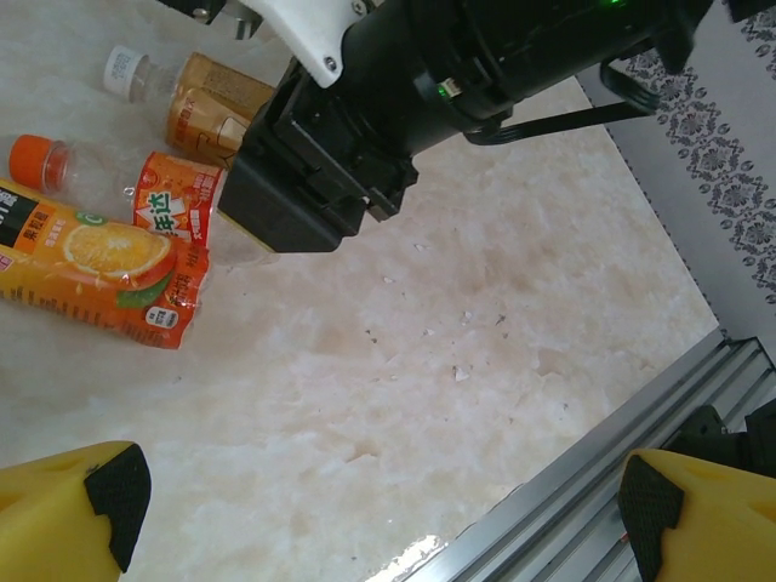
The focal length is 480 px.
Question: Should the jaws be shifted right to match up with the orange cap @ (30,150)?
Answer: No

Question: Left/right offset of the orange juice bottle @ (98,272) with respect to the end effector?
Answer: 13.9 cm left

Question: how far forward must the claw go to be level with the orange cap @ (30,150)
Answer: 20.1 cm

Question: Would a 10 cm advance of the TCP along its approach vector fall short of the orange juice bottle @ (98,272)?
Answer: Yes

Question: If I want the jaws centered on the orange cap @ (30,150) vertically in the wrist view, how far up or down do I go?
Answer: 2.9 cm up

